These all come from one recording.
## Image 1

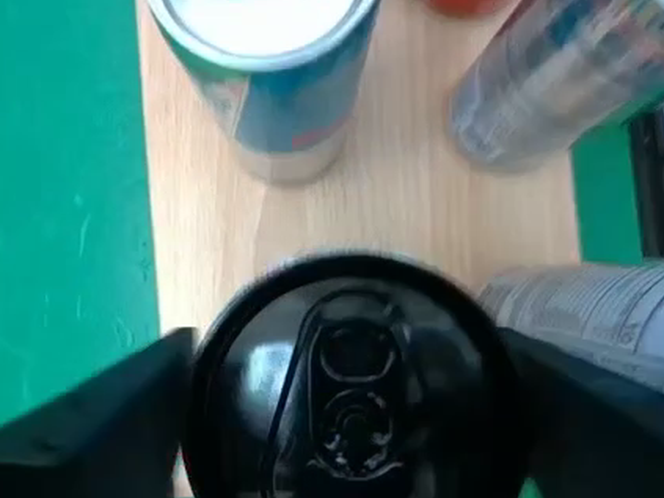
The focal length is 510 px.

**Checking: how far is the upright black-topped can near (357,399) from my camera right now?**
83 mm

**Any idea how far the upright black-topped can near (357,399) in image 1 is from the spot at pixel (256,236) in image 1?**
163 mm

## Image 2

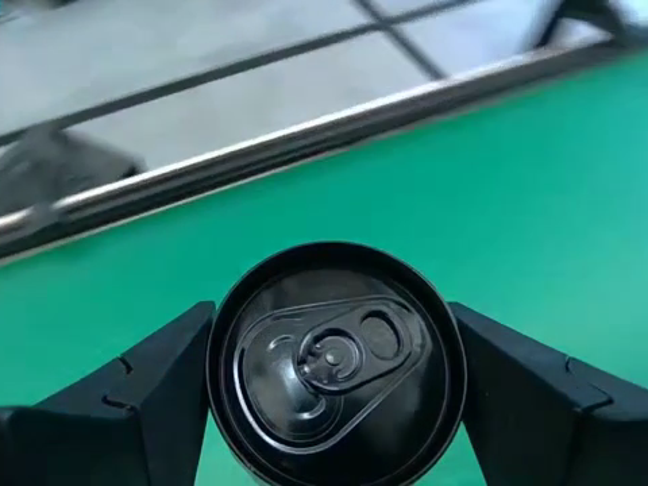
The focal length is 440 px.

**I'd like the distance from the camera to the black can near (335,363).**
92 mm

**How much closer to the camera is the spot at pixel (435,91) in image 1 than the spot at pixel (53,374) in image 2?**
50 mm

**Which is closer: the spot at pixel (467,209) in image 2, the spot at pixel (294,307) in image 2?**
the spot at pixel (294,307) in image 2

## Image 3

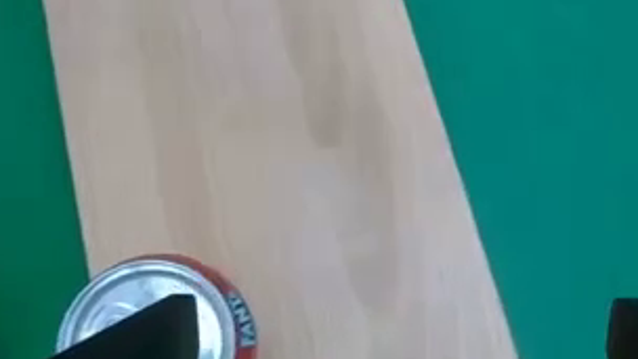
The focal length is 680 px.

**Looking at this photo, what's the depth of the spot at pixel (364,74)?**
381 mm

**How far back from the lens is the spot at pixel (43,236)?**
389 mm

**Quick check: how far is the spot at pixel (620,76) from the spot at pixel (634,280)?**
133 mm

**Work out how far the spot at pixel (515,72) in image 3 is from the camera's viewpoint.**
437 mm

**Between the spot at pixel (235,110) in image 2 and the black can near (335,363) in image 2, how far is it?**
1692 mm

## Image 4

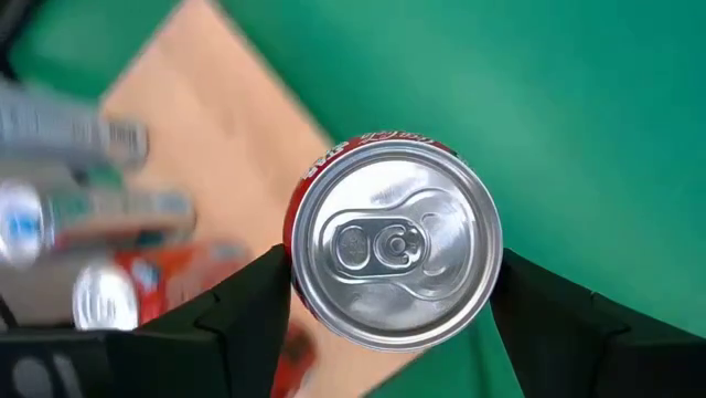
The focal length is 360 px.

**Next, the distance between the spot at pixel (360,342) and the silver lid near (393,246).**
27 mm

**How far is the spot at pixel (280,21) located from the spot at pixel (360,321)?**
389 mm

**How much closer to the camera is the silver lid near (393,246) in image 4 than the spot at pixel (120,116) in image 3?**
281 mm

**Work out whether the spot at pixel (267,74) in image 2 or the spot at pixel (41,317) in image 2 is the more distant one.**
the spot at pixel (267,74) in image 2

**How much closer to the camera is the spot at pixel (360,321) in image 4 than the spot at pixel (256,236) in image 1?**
144 mm

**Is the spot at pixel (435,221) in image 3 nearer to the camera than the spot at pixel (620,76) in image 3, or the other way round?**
the spot at pixel (435,221) in image 3

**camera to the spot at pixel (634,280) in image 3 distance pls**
398 mm

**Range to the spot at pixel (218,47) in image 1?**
106 mm

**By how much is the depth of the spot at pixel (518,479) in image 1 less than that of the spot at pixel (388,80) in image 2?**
1700 mm

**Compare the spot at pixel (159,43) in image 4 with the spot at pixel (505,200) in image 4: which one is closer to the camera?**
the spot at pixel (505,200) in image 4

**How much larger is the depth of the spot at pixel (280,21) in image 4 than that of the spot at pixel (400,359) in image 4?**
93 mm

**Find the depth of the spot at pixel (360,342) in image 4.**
93 mm

